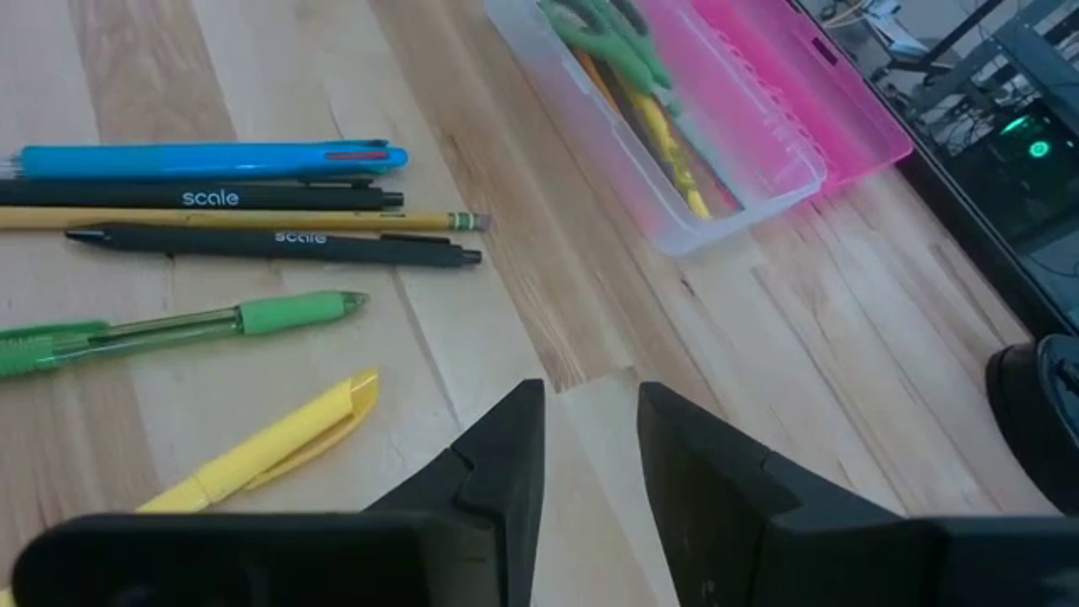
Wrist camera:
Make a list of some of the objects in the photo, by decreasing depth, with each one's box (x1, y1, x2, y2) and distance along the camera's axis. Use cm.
green scissors: [538, 0, 730, 191]; 34.0 cm
yellow highlighter: [617, 74, 711, 219]; 33.3 cm
blue pen: [8, 140, 408, 180]; 23.2 cm
black pen: [0, 179, 403, 211]; 22.6 cm
black pen: [66, 224, 482, 268]; 20.2 cm
yellow pencil: [0, 207, 491, 231]; 18.3 cm
yellow highlighter: [137, 369, 378, 513]; 17.8 cm
green pen: [0, 292, 369, 378]; 16.0 cm

